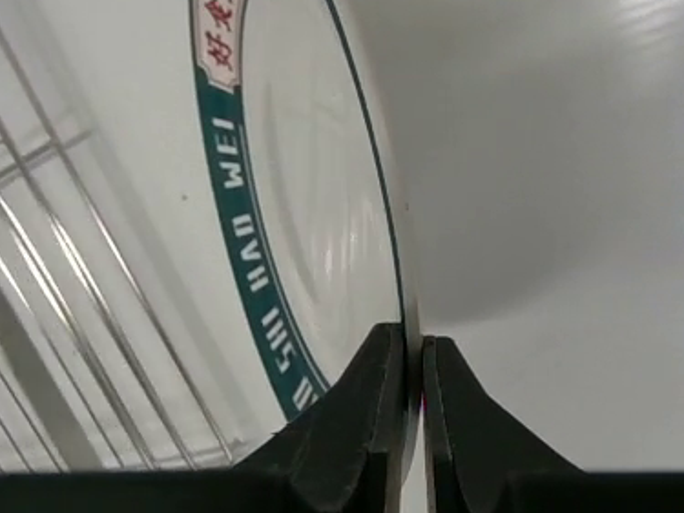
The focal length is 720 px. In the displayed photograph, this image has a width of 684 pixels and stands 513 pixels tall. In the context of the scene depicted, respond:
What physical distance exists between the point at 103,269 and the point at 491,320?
22.8 cm

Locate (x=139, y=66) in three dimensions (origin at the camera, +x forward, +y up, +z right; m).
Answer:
(0.356, 0.092, -0.097)

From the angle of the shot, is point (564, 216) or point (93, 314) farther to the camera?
point (93, 314)

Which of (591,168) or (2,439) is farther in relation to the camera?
(2,439)

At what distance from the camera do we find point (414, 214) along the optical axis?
0.312m

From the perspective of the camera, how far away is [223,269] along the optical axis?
378mm

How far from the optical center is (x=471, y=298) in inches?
12.36

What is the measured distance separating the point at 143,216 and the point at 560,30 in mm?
237

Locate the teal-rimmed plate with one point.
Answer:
(272, 146)

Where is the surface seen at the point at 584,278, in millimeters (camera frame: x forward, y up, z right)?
(285, -9, 99)

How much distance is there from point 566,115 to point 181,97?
0.183m

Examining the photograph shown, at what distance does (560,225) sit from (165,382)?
0.844ft

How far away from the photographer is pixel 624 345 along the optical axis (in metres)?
0.288

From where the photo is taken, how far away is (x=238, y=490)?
0.130 feet

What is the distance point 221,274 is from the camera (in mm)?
380

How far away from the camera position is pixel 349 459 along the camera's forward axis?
8.3cm

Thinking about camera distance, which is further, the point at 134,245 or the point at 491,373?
the point at 134,245

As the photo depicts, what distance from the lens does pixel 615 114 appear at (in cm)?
25.7
